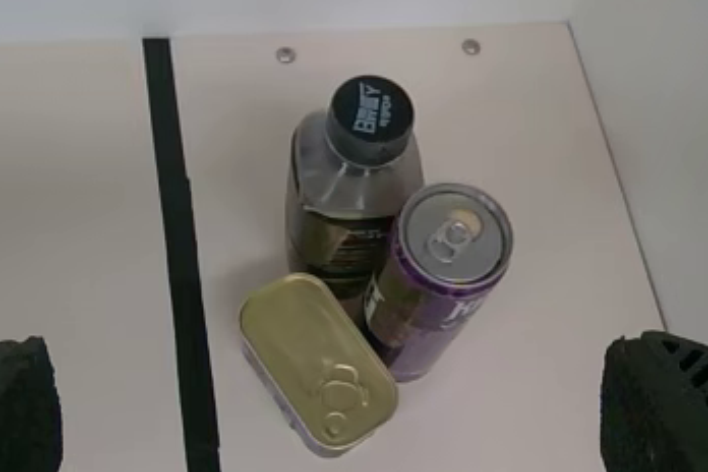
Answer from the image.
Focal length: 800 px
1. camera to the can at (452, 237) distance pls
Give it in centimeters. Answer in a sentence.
The can at (452, 237) appears at a camera distance of 36.9 centimeters.
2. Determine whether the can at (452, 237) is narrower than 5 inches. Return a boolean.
True
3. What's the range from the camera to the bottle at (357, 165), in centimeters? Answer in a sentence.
The camera is separated from the bottle at (357, 165) by 37.9 centimeters.
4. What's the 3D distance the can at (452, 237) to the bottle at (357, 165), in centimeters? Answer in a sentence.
The bottle at (357, 165) lies at a distance from the can at (452, 237) of about 5.7 centimeters.
